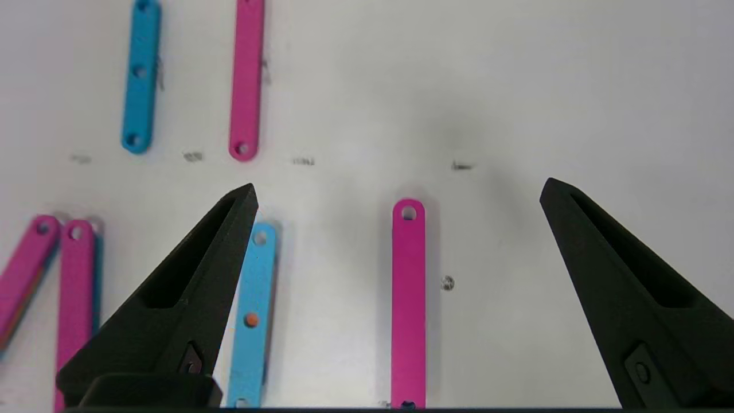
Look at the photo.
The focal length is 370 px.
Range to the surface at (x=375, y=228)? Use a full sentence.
As far as I can tell, the surface at (x=375, y=228) is 0.240 metres from the camera.
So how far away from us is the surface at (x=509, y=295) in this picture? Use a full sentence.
The camera is separated from the surface at (x=509, y=295) by 0.228 metres.
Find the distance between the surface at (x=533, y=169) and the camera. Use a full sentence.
The range from the camera to the surface at (x=533, y=169) is 0.239 metres.
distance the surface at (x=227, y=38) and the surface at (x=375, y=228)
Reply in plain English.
Straight-line distance, the surface at (x=227, y=38) to the surface at (x=375, y=228): 0.175 metres.
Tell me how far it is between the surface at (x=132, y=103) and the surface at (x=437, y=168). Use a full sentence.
The surface at (x=132, y=103) and the surface at (x=437, y=168) are 0.215 metres apart.
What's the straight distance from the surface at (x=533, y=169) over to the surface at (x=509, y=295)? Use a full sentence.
From the surface at (x=533, y=169) to the surface at (x=509, y=295) it is 0.082 metres.
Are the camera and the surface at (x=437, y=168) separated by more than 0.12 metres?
yes
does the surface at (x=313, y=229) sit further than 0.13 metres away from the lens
yes
